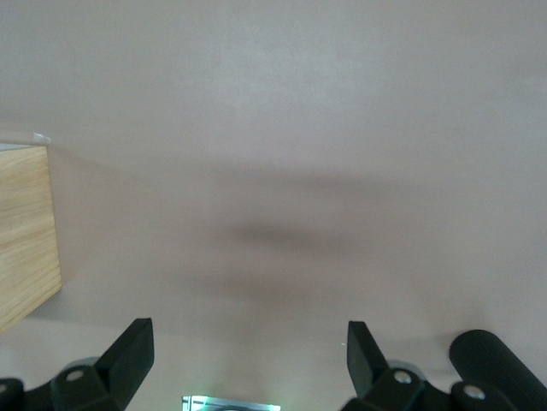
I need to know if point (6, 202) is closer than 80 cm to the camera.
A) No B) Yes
B
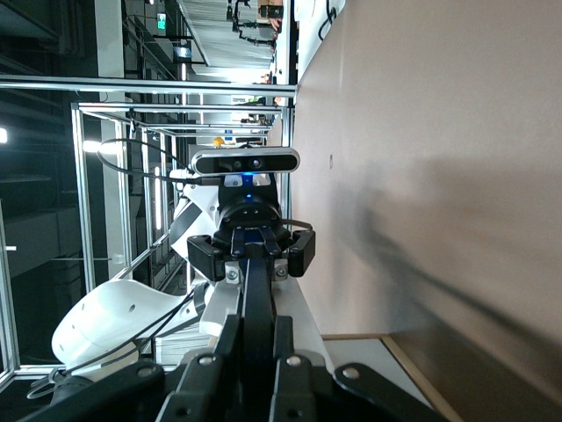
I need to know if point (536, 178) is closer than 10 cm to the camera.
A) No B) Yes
A
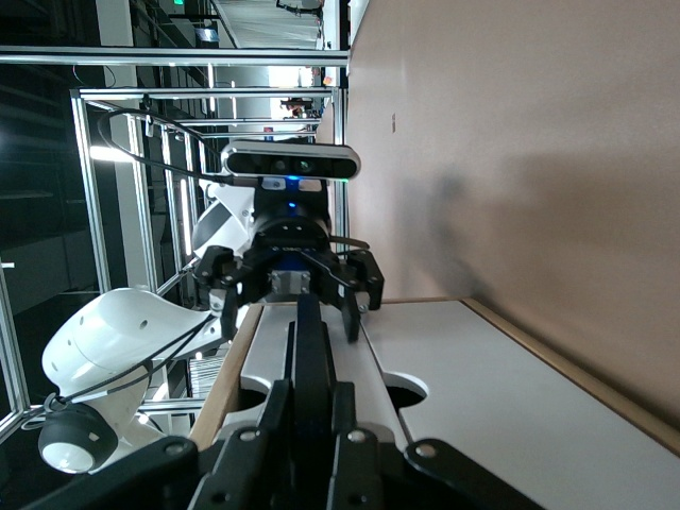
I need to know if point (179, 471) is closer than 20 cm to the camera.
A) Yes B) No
A
